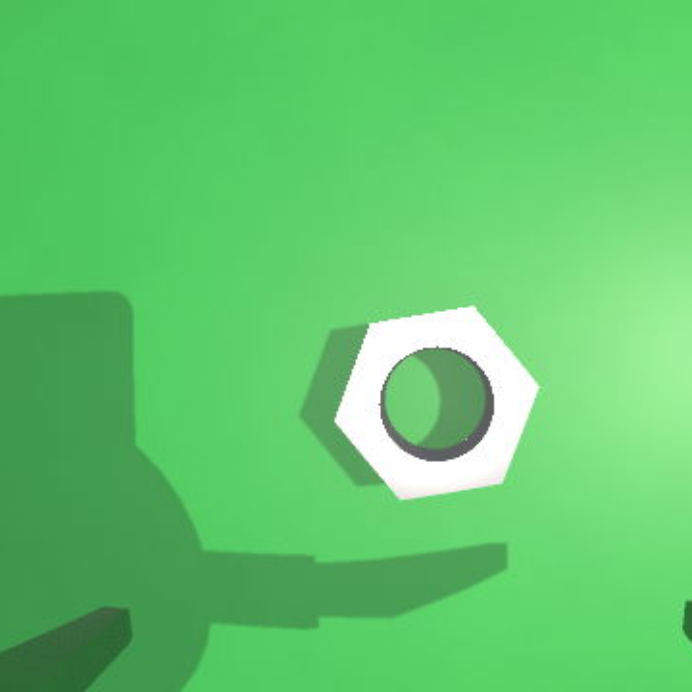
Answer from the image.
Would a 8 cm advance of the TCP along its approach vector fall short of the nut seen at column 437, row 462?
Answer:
no
